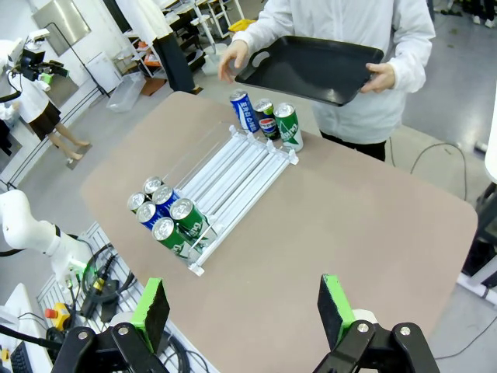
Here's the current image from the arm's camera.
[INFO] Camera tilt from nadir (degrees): 40°
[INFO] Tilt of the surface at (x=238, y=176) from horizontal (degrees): 0°
